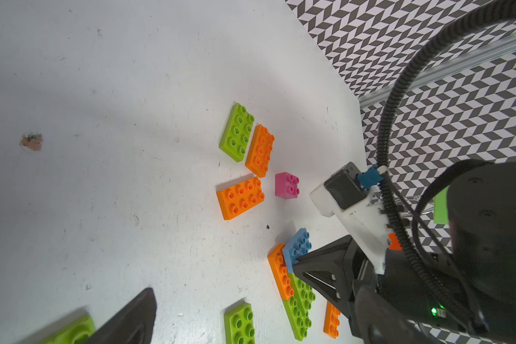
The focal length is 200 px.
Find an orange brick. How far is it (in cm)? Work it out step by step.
Location: (261, 144)
Edge pixels: (254, 173), (267, 129)
Size in pixels = sqrt((267 - 254)**2 + (173 - 129)**2) = 46 px
Physical size ~ 6.4 cm
Distance = focal length * physical size / size in pixels = 200 * 6.4 / 46 = 27.8 cm
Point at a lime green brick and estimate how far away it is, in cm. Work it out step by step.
Location: (235, 137)
Edge pixels: (230, 156), (245, 107)
Size in pixels = sqrt((245 - 230)**2 + (156 - 107)**2) = 51 px
Physical size ~ 6.6 cm
Distance = focal length * physical size / size in pixels = 200 * 6.6 / 51 = 25.9 cm
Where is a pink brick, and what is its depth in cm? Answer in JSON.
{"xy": [287, 191], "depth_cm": 29.1}
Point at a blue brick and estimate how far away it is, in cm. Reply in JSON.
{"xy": [299, 246], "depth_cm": 28.9}
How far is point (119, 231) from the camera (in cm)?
15.3
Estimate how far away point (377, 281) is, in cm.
18.8
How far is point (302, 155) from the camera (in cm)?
37.8
